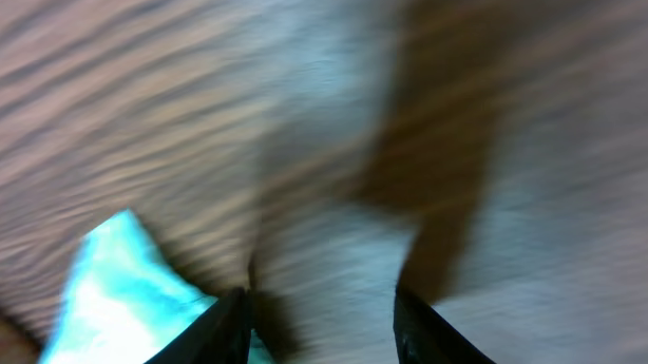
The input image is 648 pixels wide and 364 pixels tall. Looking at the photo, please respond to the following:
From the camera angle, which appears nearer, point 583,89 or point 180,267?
point 583,89

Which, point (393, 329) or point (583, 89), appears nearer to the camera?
point (583, 89)

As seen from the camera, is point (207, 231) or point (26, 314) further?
point (26, 314)

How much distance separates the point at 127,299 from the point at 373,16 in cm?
10.9

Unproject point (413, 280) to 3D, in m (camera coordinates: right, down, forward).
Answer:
(0.024, 0.026, 0.091)

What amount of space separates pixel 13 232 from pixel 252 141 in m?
0.093

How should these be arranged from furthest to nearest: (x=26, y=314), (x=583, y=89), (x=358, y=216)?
(x=26, y=314) > (x=358, y=216) > (x=583, y=89)

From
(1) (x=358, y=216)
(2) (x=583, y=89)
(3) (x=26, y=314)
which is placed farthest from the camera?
(3) (x=26, y=314)

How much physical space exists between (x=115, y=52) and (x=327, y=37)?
1.96 inches

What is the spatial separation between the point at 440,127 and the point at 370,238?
0.033m

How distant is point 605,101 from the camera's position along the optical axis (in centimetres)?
6.5

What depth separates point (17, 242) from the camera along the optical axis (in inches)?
4.46

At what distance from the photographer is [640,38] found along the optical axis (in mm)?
60

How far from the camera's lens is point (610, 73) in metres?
0.063

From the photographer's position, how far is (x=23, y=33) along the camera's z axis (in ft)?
0.264

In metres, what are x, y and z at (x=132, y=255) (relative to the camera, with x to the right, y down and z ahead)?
(-0.059, 0.023, 0.104)

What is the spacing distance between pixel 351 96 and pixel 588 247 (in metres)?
0.065

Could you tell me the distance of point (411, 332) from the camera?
7.8 cm

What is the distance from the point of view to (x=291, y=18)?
0.226ft

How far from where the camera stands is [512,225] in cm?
8.0

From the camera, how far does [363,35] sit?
68 millimetres

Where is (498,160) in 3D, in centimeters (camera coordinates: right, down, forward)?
(3.8, -0.5, 7.4)
